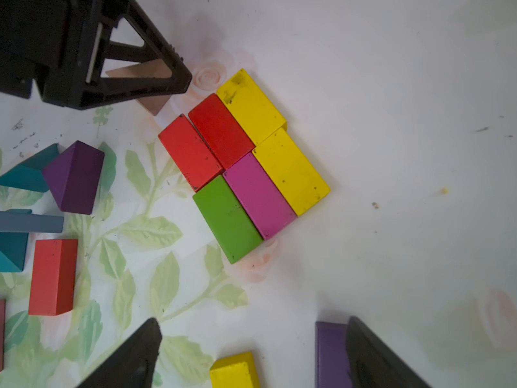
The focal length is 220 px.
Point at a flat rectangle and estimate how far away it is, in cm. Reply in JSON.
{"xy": [242, 161], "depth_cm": 17.2}
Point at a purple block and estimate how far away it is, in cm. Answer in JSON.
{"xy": [330, 352], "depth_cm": 14.4}
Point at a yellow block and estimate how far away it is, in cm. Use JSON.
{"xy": [232, 369], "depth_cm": 15.3}
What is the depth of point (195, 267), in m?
0.183
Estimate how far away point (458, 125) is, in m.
0.162
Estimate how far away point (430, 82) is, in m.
0.170
